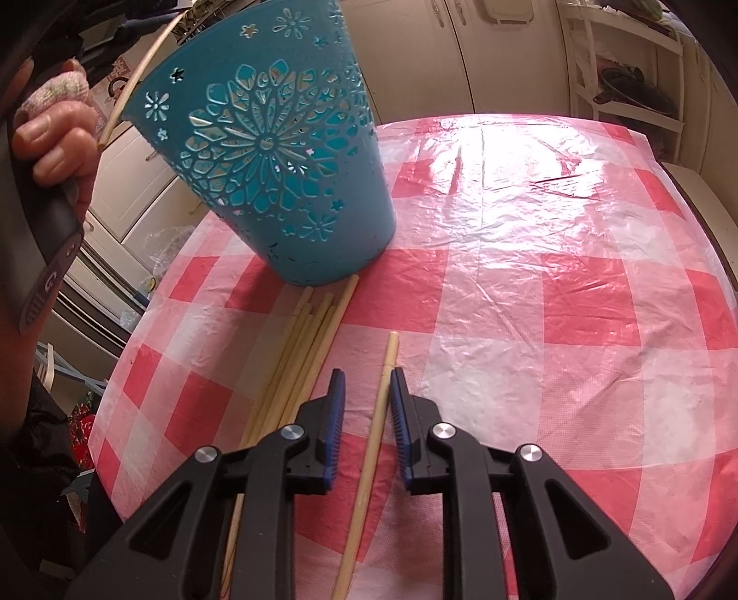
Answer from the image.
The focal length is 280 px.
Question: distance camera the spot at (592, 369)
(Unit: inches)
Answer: I'd say 3.8 inches.

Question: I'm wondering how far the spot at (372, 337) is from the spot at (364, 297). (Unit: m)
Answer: I'd say 0.028 meters.

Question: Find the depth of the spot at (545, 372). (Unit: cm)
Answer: Maybe 10.6 centimeters.

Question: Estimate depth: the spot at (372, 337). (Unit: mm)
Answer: The depth is 148 millimeters.

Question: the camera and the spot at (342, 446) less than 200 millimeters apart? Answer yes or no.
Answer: yes

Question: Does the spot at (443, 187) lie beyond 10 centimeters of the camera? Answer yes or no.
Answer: yes

